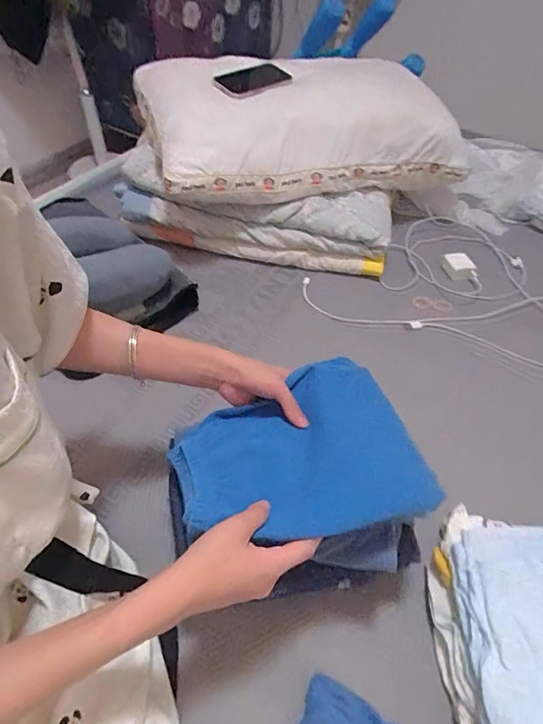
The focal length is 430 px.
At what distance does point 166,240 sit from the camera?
0.890 metres

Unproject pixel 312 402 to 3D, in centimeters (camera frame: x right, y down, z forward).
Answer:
(4.5, 4.4, 46.4)

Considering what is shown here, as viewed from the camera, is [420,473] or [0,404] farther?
[420,473]

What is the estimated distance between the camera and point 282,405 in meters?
0.463

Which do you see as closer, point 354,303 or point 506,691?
point 506,691

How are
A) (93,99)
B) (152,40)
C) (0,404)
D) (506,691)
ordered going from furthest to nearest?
(93,99)
(152,40)
(506,691)
(0,404)

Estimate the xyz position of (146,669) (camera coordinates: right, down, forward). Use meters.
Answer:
(-0.118, 0.291, 0.404)

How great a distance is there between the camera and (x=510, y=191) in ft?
3.596

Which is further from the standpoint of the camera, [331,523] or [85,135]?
[85,135]

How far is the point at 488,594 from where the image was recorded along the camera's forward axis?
0.453m

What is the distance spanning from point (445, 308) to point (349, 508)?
585 mm

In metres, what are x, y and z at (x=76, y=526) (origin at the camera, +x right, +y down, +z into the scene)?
(-0.190, 0.161, 0.417)

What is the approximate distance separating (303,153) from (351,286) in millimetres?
315

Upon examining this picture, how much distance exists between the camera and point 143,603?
0.305 m

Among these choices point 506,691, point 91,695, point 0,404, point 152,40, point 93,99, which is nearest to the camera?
point 0,404

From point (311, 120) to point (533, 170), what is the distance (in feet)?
1.986

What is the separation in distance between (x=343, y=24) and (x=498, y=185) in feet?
4.487

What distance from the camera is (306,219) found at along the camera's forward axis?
84.0 centimetres

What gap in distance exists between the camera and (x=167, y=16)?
1561mm

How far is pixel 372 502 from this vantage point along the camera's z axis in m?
0.387

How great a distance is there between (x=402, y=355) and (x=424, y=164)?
417 mm

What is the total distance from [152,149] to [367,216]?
0.454 m

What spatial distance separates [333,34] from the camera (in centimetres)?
204.3
